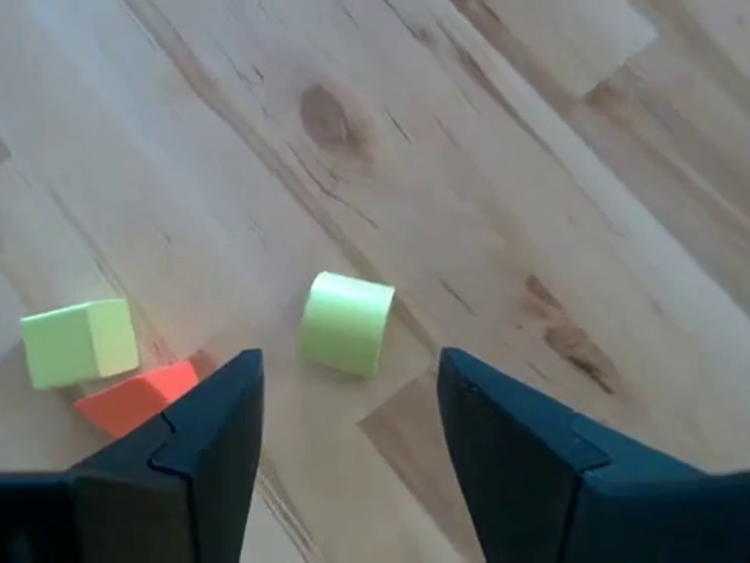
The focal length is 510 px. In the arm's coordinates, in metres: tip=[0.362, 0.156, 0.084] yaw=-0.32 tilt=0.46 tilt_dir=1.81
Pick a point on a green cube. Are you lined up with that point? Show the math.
Green cube: pixel (80, 343)
Where the gripper would land: (394, 336)
Offset right in the image ≈ -0.113 m
Offset up in the image ≈ -0.003 m
Image right, in the arm's axes = (cos(yaw), sin(yaw)) = (cos(-0.32), sin(-0.32)) = (0.949, -0.315)
Image up, in the arm's axes = (-sin(yaw), cos(yaw)) = (0.315, 0.949)
Move = offset right × image right + offset up × image up = -0.113 × (0.949, -0.315) + (-0.003) × (0.315, 0.949) = (-0.108, 0.033) m
Target = tip + move = (0.362, 0.156) + (-0.108, 0.033) = (0.254, 0.189) m
Length of the move = √((-0.108)² + 0.033²) = 0.113 m
Lined up (within 0.02 m)? 0.113 ≥ 0.02, so no
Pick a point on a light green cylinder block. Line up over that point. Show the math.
Light green cylinder block: pixel (344, 322)
Where the gripper would land: (394, 336)
Offset right in the image ≈ -0.017 m
Offset up in the image ≈ 0.006 m
Image right, in the arm's axes = (cos(yaw), sin(yaw)) = (cos(-0.32), sin(-0.32)) = (0.949, -0.315)
Image up, in the arm's axes = (-sin(yaw), cos(yaw)) = (0.315, 0.949)
Move = offset right × image right + offset up × image up = -0.017 × (0.949, -0.315) + 0.006 × (0.315, 0.949) = (-0.014, 0.011) m
Target = tip + move = (0.362, 0.156) + (-0.014, 0.011) = (0.348, 0.167) m
Length of the move = √((-0.014)² + 0.011²) = 0.018 m
Lined up before the move (within 0.02 m)? 0.018 < 0.02, so yes
